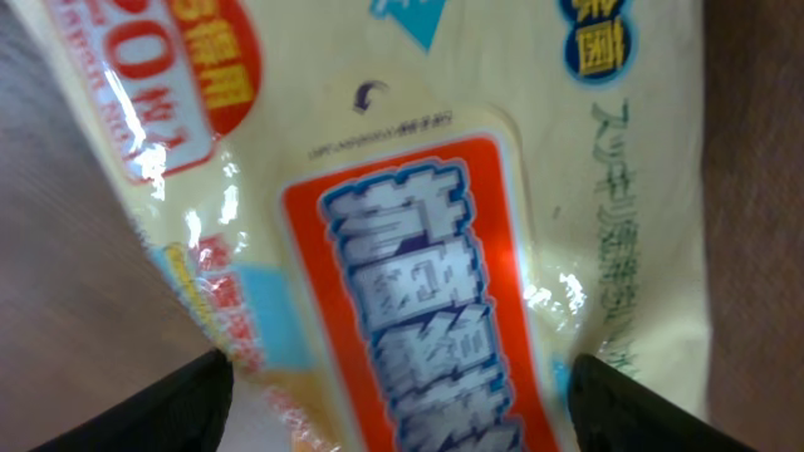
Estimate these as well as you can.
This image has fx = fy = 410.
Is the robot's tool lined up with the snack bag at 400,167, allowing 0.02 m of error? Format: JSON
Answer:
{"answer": false}
